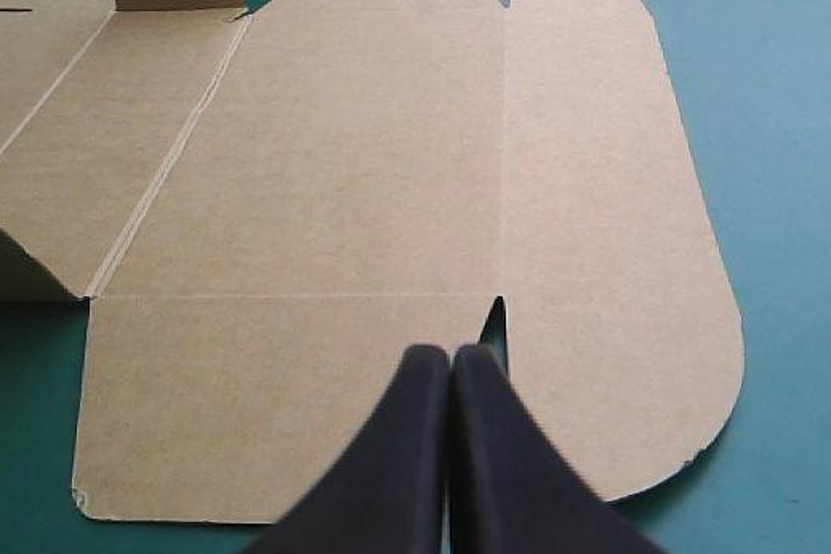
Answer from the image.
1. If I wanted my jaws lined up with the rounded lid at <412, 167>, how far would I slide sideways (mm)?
For the rounded lid at <412, 167>: 17 millimeters to the left.
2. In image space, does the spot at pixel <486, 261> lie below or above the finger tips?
The spot at pixel <486, 261> appears above the finger tips in the 2D image.
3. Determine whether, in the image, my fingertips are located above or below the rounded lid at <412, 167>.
In the image, the fingertips are below the rounded lid at <412, 167>.
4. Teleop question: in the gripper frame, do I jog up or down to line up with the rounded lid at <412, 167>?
In the gripper's own frame, the vertical direction toward the rounded lid at <412, 167> is down.
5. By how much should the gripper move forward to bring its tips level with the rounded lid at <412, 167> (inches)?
About 11.8 inches along the axis.
